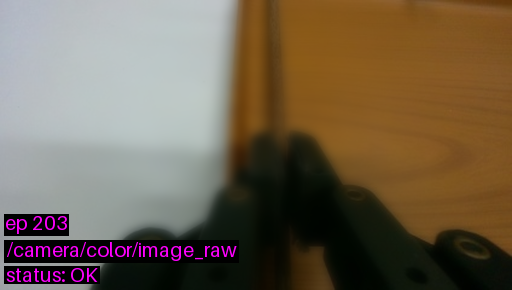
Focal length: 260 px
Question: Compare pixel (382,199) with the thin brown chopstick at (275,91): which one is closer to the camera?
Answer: pixel (382,199)

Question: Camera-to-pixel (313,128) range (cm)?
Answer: 13.0cm

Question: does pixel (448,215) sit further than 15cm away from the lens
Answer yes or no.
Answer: no

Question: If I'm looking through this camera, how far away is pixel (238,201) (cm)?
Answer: 6.9cm

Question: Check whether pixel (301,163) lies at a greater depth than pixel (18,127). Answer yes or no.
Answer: no

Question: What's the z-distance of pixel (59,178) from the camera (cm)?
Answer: 10.9cm

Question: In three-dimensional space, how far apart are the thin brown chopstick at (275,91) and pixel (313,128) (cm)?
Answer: 2.7cm

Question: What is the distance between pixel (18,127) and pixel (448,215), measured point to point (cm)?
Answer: 19.7cm

